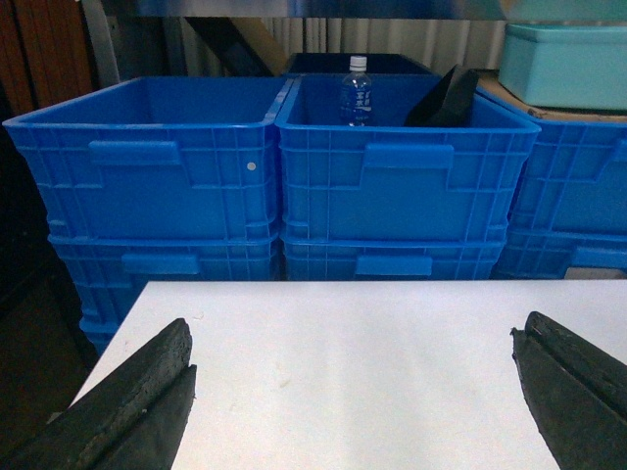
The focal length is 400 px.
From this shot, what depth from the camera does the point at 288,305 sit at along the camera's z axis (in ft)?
1.65

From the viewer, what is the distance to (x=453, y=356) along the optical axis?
430 millimetres

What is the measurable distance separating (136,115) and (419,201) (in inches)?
22.76

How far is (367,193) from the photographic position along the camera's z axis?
1.640ft

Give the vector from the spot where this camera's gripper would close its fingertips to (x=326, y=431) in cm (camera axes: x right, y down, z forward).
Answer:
(-0.4, 14.6, 25.1)

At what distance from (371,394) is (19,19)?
877mm

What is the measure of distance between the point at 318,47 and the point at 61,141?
1.70m

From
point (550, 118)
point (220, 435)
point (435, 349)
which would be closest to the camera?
point (220, 435)

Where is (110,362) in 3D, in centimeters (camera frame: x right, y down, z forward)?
(-22.4, 12.7, 41.6)

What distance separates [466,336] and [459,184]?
18.5 cm

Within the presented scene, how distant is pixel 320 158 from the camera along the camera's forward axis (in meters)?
0.48

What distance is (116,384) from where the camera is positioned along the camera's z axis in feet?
0.24

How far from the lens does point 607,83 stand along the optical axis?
0.54m

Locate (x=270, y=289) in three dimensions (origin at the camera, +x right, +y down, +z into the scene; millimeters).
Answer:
(-68, 62, 529)

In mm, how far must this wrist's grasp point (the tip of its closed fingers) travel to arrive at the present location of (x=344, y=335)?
368

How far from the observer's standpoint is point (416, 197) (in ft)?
1.65

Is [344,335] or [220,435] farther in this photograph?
[344,335]

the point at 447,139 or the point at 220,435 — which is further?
the point at 447,139

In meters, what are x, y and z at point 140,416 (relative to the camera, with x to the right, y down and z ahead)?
(-0.035, 0.034, 0.076)

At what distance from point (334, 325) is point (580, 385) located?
39.7 cm

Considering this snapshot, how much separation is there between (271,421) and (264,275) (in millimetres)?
236

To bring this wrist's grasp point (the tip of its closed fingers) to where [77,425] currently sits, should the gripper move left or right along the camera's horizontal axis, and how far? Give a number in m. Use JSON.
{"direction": "left", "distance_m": 0.049}

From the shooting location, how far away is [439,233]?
0.53 meters

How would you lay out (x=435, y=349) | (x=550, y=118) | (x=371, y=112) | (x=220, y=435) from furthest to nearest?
(x=371, y=112) > (x=550, y=118) > (x=435, y=349) > (x=220, y=435)

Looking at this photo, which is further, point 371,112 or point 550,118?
point 371,112

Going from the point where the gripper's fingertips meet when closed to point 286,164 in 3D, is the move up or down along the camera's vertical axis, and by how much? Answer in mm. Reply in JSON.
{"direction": "up", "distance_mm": 119}

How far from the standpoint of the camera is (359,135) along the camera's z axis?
1.504ft
